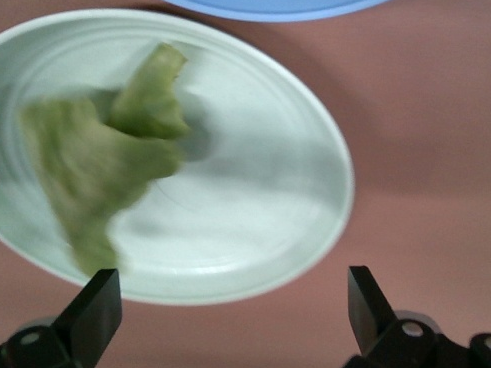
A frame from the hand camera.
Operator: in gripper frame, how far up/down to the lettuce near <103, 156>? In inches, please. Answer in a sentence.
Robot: The up/down move of the end effector in its own frame that lines it up with the lettuce near <103, 156> is 1.8 in up.
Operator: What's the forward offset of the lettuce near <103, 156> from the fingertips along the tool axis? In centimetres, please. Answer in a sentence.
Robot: Projected onto the approach axis, the distance from the fingertips to the lettuce near <103, 156> comes to 2.1 cm.
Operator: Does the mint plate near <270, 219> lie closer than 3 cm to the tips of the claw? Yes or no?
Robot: No.
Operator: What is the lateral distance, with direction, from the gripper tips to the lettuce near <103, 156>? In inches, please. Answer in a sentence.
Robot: Relative to the jaws, the side-to-side position of the lettuce near <103, 156> is 2.4 in to the left.
